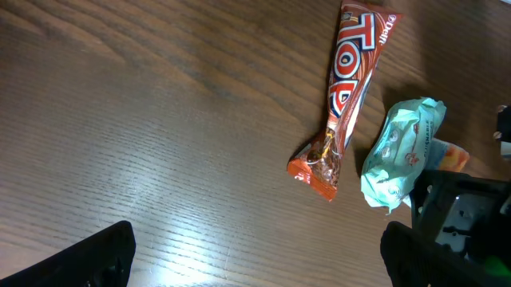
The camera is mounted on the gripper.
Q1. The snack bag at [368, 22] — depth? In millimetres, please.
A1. About 214 mm.

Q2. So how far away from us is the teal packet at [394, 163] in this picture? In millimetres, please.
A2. About 244 mm.

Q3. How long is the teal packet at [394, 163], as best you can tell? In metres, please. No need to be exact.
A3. About 0.11 m.

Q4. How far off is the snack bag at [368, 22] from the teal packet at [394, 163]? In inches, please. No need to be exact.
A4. About 5 in.

